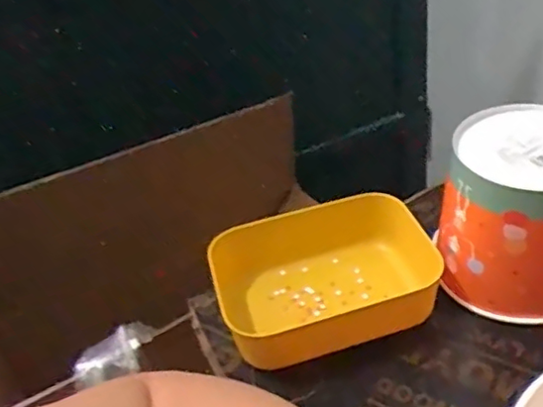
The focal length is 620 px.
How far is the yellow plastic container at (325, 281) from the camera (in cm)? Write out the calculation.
Opposite edges: (219, 312), (440, 253)
Physical size ≈ 20.8 cm
Apparent size = √((440 - 219)² + (312 - 253)²) = 229 px
Distance = focal length · physical size / apparent size = 620 · 20.8 / 229 = 56.3 cm
